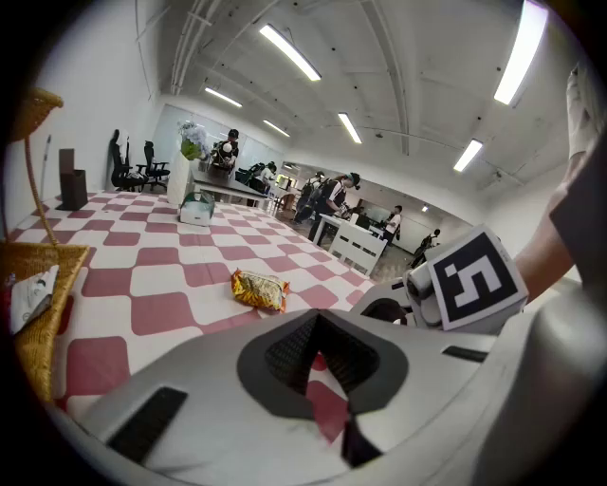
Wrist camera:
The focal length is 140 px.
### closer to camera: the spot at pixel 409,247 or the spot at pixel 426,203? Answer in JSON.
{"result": "spot at pixel 426,203"}

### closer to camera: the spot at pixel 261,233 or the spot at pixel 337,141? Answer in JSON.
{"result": "spot at pixel 261,233"}

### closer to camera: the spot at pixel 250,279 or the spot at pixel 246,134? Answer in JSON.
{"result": "spot at pixel 250,279"}

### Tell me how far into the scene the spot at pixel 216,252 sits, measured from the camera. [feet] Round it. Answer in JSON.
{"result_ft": 1}

